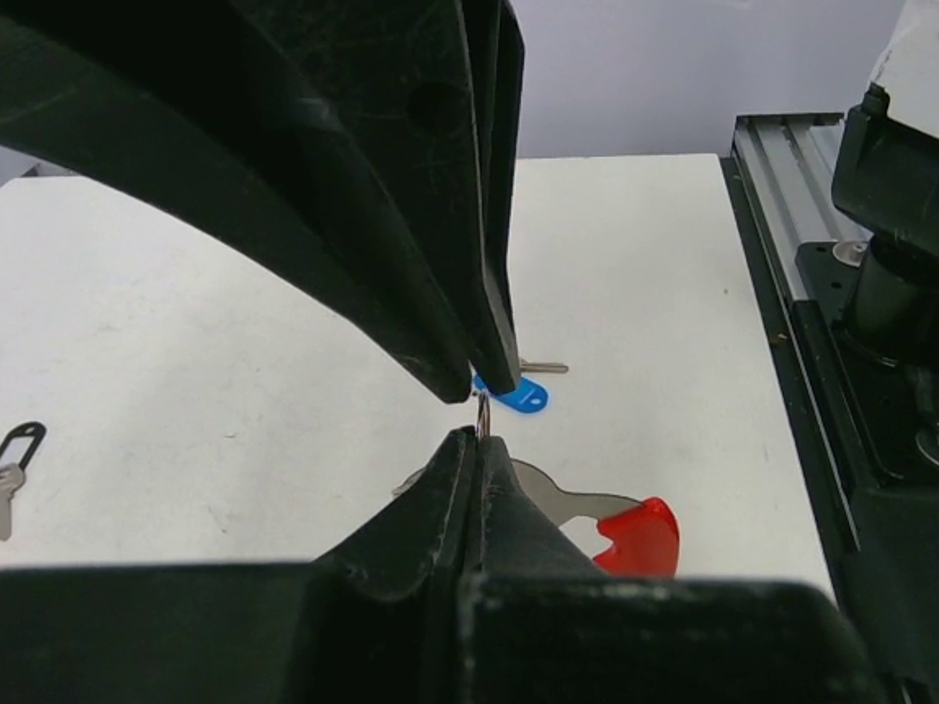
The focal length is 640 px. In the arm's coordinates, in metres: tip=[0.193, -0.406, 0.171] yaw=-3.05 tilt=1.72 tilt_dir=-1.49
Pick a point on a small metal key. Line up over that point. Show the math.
Small metal key: pixel (5, 476)
Spot straight below the gripper: (476, 446)
Offset right in the picture ≈ -0.292 m
Offset up in the picture ≈ 0.126 m, after correcting for the viewing angle (in raw pixels, the point is below the landing spot)
Picture right, in the arm's axes = (cos(yaw), sin(yaw)) = (cos(-3.05), sin(-3.05)) = (-0.996, -0.091)
Picture up, in the arm's axes = (-sin(yaw), cos(yaw)) = (0.091, -0.996)
Move = offset right × picture right + offset up × picture up = -0.292 × (-0.996, -0.091) + 0.126 × (0.091, -0.996) = (0.302, -0.099) m
Target = tip + move = (0.193, -0.406) + (0.302, -0.099) = (0.495, -0.505) m
Distance to move = √(0.302² + (-0.099)²) = 0.318 m
Lined up before the move (within 0.02 m)? 0.318 ≥ 0.02, so no
